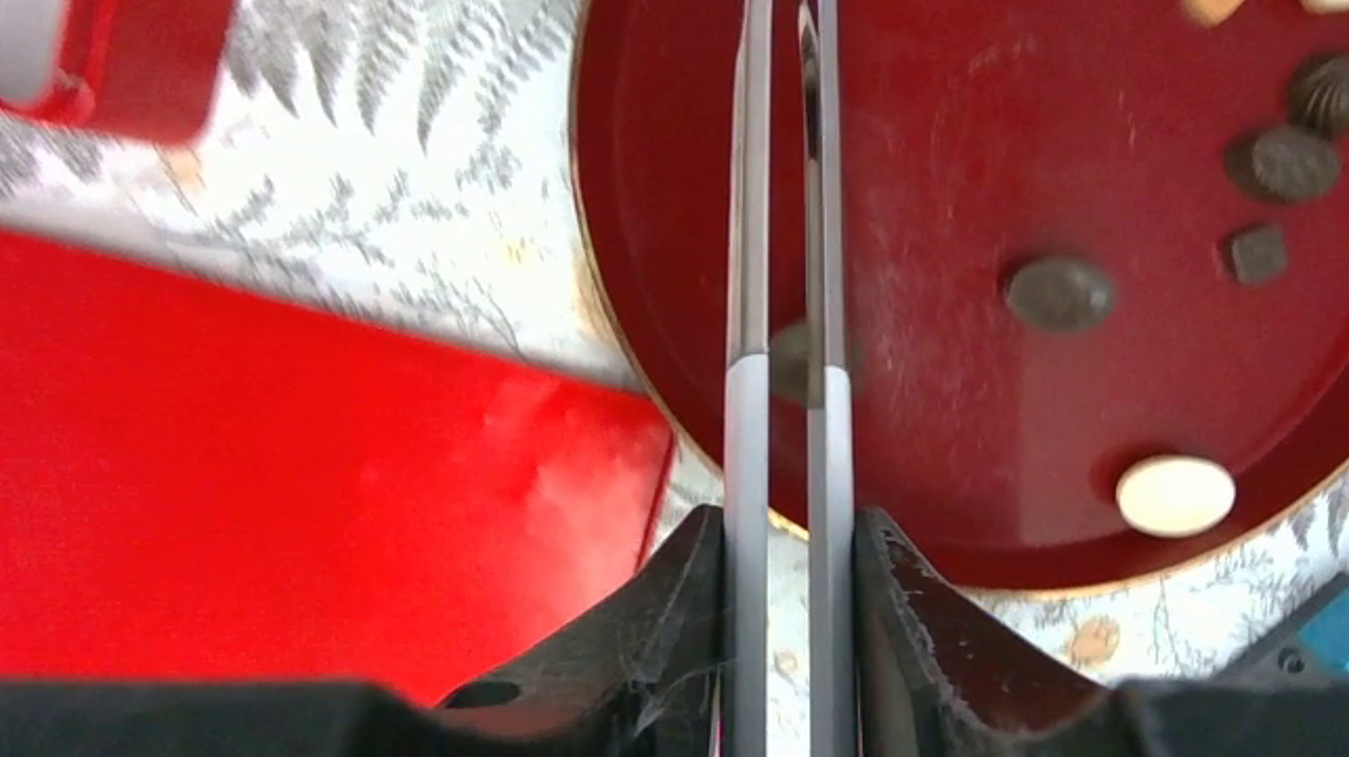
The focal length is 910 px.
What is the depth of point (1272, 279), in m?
0.318
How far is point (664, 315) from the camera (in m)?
0.308
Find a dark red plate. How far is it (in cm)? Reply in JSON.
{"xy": [1054, 105], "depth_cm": 30.5}
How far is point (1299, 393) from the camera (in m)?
0.327
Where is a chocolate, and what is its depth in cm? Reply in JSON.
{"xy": [1337, 80], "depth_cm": 29.4}
